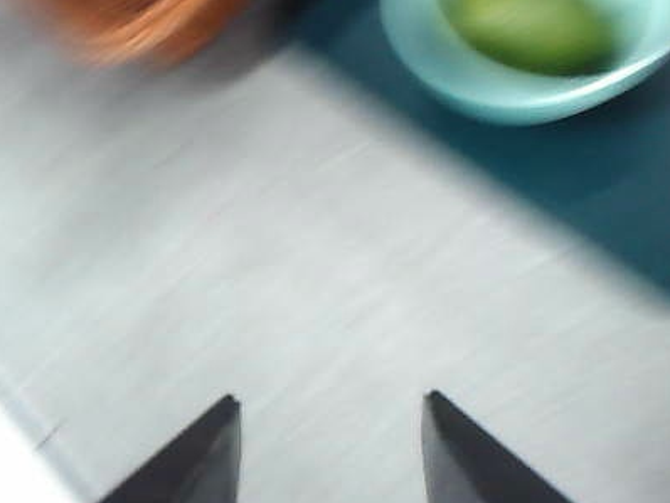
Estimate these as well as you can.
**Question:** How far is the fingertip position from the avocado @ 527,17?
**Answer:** 260 millimetres

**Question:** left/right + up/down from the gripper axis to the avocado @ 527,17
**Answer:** 87 millimetres right; 41 millimetres up

